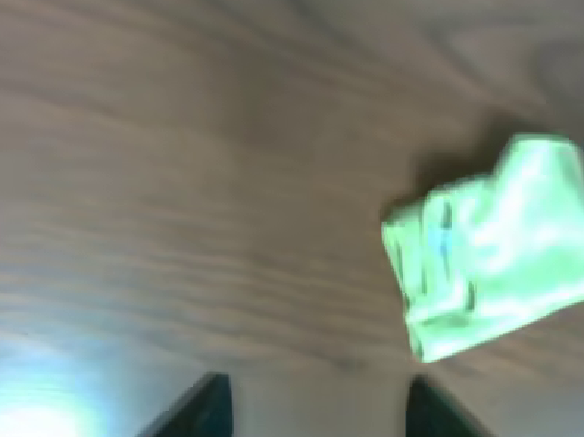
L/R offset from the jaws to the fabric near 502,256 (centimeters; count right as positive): 12
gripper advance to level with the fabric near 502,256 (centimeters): 20
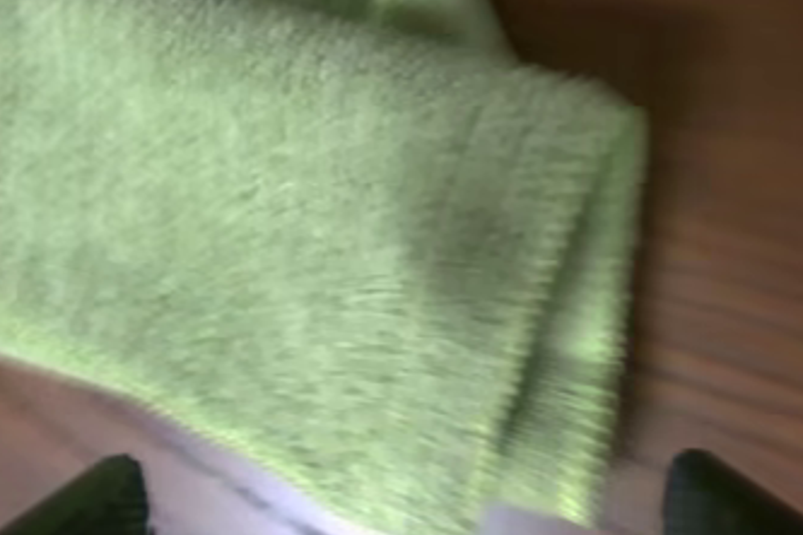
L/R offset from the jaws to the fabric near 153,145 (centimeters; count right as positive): -5
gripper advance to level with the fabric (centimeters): 8
